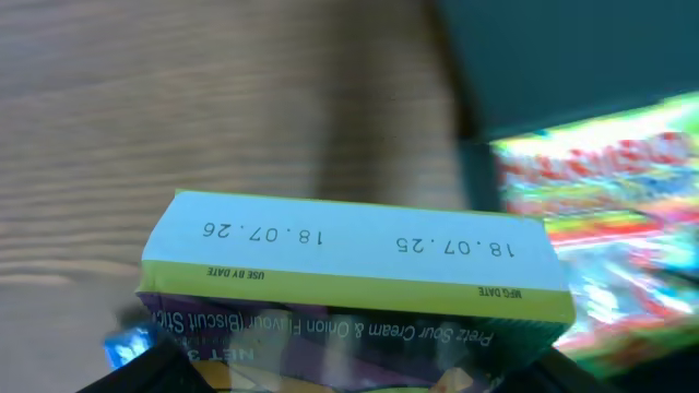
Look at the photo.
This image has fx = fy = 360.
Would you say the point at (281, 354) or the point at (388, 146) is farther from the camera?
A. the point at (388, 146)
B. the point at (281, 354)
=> A
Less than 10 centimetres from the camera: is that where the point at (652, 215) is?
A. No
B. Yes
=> A
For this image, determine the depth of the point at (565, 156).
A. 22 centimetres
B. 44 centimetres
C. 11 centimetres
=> A
